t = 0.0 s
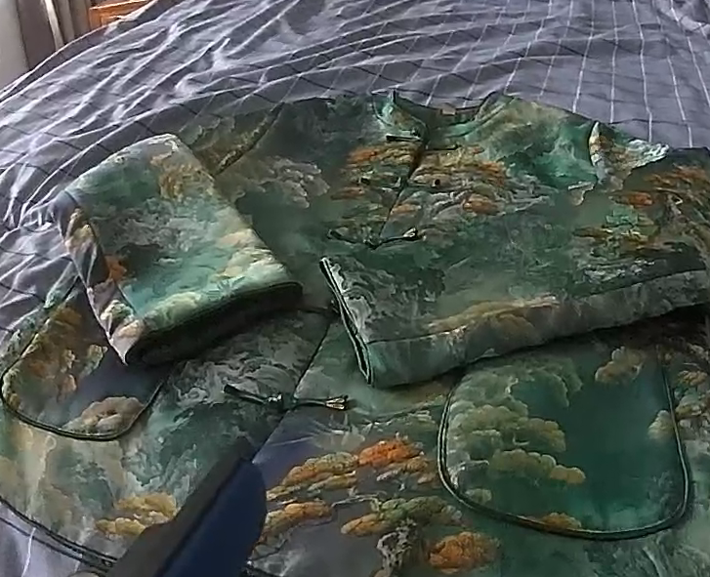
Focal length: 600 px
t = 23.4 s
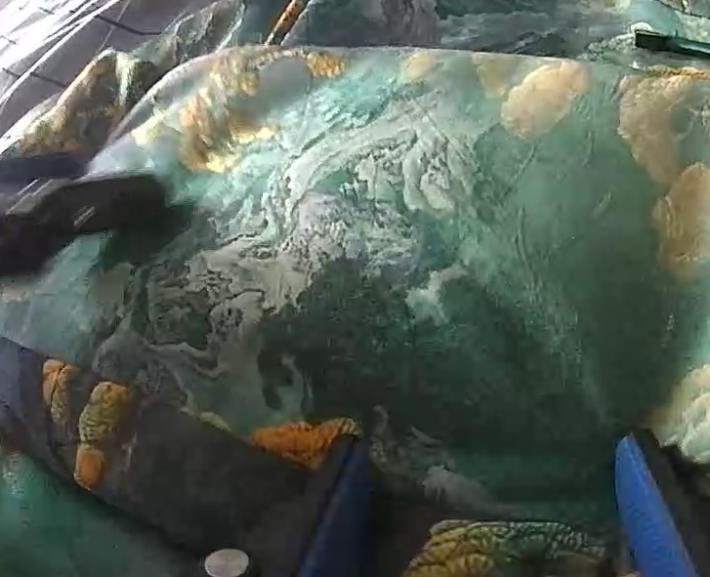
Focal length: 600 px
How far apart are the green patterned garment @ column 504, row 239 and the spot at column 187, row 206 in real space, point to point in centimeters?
10.8 cm
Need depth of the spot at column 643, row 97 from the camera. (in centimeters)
12.8 cm
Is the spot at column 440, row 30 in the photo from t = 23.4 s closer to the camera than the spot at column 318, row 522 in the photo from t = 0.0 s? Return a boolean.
true
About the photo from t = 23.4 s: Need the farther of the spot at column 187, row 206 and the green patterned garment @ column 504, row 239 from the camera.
the spot at column 187, row 206
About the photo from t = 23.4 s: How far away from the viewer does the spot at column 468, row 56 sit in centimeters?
16.4 cm
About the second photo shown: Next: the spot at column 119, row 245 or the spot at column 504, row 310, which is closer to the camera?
the spot at column 504, row 310
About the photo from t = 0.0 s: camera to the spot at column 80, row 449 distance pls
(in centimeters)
36.6 cm
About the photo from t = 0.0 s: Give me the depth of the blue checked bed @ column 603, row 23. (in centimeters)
104.0 cm
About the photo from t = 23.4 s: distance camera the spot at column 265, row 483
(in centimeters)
12.9 cm
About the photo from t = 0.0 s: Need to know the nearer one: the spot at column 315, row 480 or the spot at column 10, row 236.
the spot at column 315, row 480
